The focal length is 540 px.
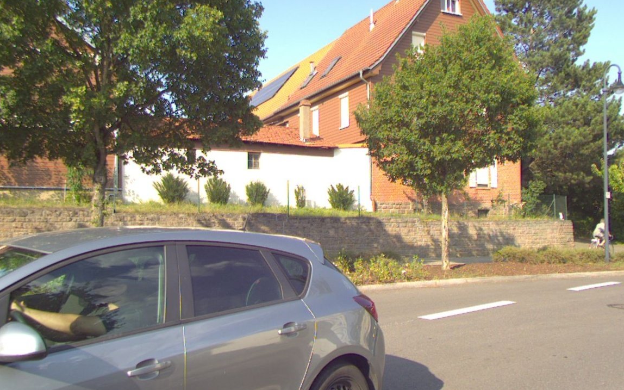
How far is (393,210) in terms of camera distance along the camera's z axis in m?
26.7

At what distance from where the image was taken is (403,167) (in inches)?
640

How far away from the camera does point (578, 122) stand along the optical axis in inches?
1192

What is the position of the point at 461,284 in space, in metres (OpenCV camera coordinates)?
(3.63, 2.11, 13.37)

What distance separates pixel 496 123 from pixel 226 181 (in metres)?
11.3

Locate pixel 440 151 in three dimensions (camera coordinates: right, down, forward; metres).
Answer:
(3.47, -1.14, 15.15)

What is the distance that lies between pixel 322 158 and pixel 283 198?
111 inches

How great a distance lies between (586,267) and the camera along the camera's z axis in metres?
17.3

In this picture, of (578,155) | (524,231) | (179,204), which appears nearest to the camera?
(179,204)

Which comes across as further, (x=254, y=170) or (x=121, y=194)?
(x=254, y=170)

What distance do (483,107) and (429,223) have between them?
9.91 meters

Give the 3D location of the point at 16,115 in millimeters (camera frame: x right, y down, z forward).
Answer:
(-5254, -1371, 9282)

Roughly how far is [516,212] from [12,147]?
2657 centimetres

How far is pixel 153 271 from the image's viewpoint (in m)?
2.76

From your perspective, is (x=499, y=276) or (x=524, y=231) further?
(x=524, y=231)

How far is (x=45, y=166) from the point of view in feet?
64.9

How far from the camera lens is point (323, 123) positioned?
30415mm

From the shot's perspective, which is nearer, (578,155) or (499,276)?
(499,276)

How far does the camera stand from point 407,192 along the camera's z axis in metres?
27.2

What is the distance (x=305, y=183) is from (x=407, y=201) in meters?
5.46

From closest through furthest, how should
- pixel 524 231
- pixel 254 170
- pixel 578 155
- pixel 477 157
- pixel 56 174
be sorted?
pixel 477 157
pixel 56 174
pixel 254 170
pixel 524 231
pixel 578 155

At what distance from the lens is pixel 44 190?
19.8m

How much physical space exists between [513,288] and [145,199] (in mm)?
14387
